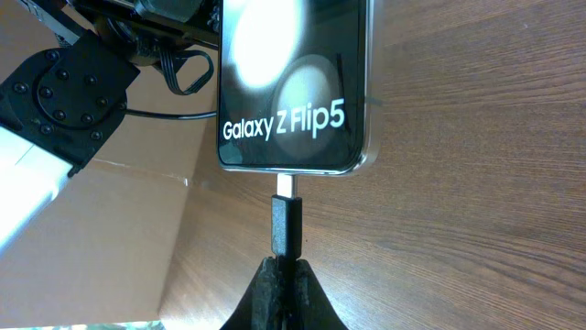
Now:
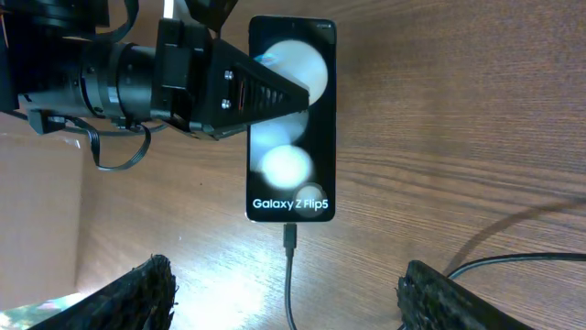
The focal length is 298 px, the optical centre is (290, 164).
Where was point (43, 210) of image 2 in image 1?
[149, 236]
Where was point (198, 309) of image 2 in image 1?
out of view
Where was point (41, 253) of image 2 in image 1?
[139, 276]
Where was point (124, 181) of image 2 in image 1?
[224, 222]
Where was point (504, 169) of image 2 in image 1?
out of view
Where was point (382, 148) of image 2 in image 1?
[536, 240]
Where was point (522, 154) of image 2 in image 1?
out of view
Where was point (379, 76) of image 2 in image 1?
[532, 162]
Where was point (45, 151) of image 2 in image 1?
[161, 185]
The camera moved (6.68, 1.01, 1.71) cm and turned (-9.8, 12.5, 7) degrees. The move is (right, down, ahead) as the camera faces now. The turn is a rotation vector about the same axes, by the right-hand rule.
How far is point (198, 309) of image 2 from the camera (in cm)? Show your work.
Match in image 1: out of view, so can't triangulate
Estimated depth ≈ 44.4 cm
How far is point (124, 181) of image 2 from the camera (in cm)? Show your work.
Match in image 1: (224, 222)
Lens distortion: small
Corrected for the turn = (224, 222) rotated by (9.8, -12.5, -7) degrees = (159, 185)
Disparity in x = 159 - 124 = 35 px
Pixels from centre = 159 - 290 = -131 px
Depth = (focal length * move right - pixels from centre * move ahead) / disparity = (298 * 6.68 - (-131) * 1.71) / 35 = (1990.64 - (-224.01)) / 35 = 2214.65 / 35 = 63.3 cm
